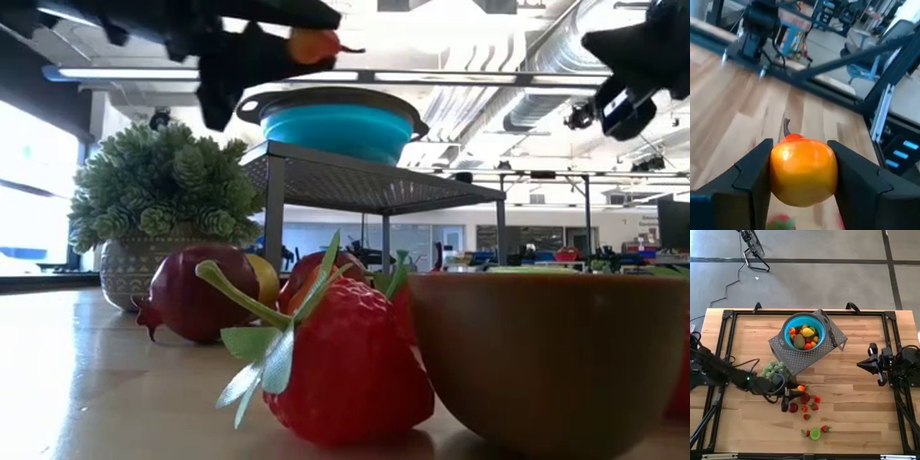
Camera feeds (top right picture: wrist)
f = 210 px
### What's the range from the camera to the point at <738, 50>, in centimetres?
55.9

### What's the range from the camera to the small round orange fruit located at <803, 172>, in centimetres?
8.2

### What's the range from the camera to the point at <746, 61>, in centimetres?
54.9

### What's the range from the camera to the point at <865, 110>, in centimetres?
64.2

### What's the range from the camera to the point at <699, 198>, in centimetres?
3.2

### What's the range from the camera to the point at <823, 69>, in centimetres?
58.6

